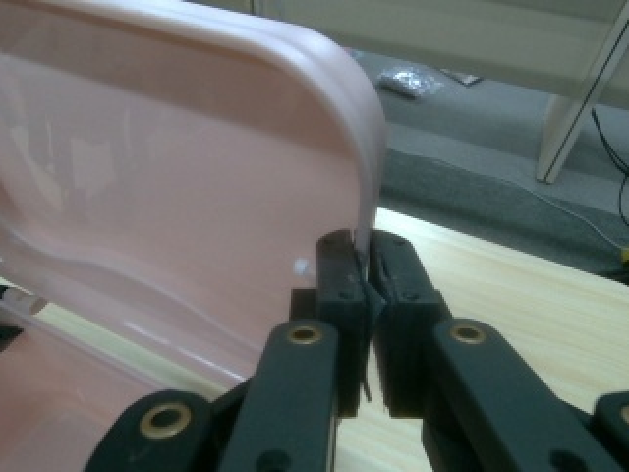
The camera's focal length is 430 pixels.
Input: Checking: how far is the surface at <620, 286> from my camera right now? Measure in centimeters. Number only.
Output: 41.9
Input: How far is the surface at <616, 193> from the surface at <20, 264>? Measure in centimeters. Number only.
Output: 182.6
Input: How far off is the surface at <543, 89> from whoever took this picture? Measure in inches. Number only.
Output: 55.8
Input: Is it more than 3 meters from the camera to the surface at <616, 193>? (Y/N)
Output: N.
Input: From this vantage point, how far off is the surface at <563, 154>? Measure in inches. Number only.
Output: 60.0
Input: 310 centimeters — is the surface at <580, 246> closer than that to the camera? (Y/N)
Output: Y.
